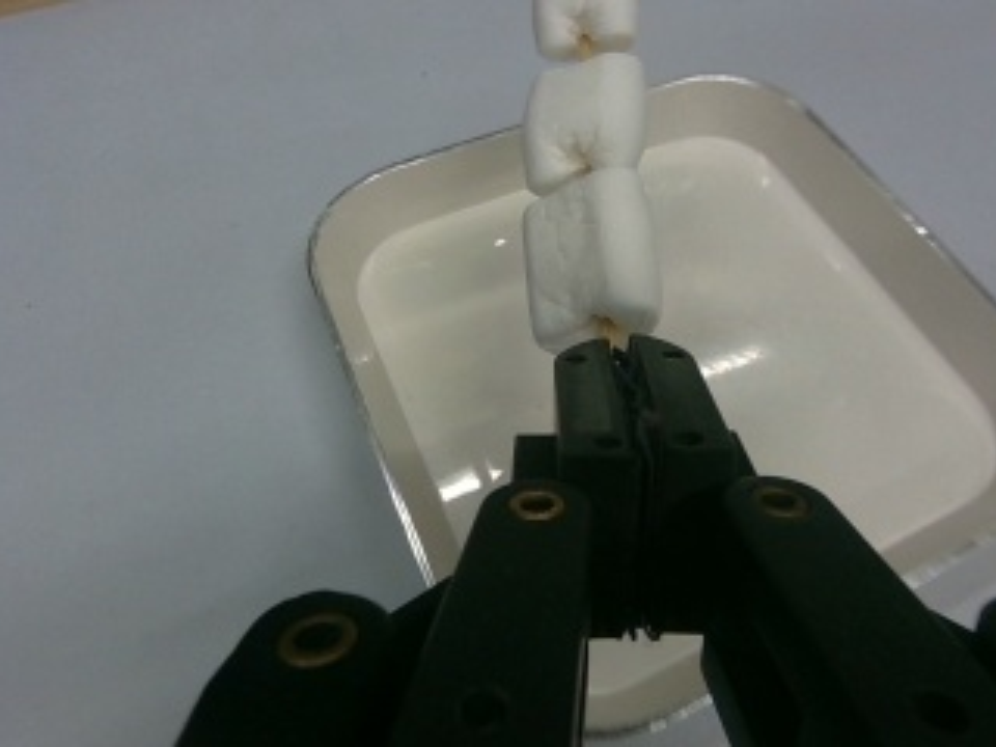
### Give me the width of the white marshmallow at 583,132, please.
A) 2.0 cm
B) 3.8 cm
A

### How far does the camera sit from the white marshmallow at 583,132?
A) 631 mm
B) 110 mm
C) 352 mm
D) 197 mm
B

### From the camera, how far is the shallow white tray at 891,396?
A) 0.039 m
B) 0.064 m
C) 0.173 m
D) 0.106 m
C

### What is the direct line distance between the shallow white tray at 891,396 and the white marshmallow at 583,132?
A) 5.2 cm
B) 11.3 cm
B

